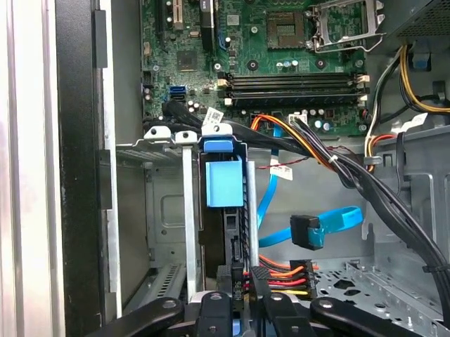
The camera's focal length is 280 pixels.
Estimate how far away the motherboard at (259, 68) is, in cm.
30.6
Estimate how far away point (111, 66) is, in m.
0.15
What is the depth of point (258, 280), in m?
0.14
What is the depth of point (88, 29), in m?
0.14
